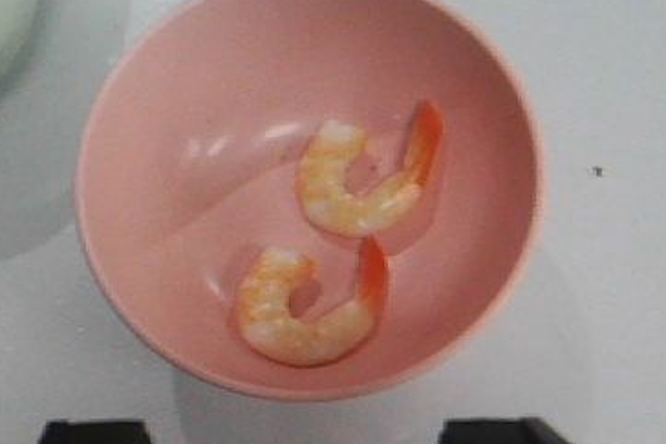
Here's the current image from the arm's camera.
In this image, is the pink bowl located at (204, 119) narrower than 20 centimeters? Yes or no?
yes
